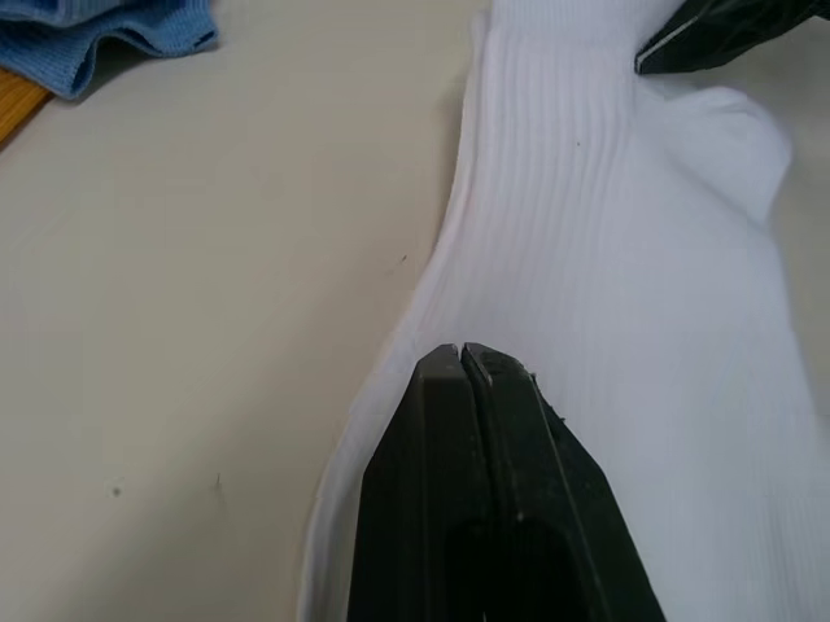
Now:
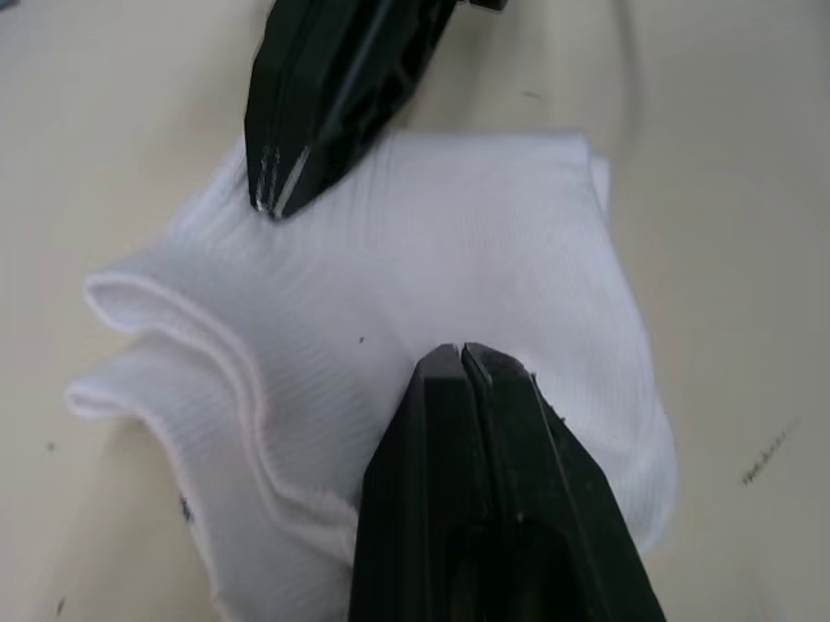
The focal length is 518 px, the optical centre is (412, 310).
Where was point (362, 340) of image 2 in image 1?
hidden
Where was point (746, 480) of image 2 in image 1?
out of view
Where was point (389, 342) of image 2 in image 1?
hidden
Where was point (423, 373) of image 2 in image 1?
on the gripper
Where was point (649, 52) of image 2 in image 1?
[805, 228]
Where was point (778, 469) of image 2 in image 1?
out of view
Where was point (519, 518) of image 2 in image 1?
on the gripper
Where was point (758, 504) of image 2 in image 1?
out of view
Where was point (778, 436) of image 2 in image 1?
out of view
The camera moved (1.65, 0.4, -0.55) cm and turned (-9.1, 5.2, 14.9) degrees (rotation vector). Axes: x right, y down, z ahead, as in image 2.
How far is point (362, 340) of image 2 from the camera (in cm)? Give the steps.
Match in image 1: hidden, so can't triangulate
Depth by eye ~ 9.6 cm
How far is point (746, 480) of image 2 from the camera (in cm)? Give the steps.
Match in image 1: out of view, so can't triangulate
Depth by eye ~ 9.7 cm
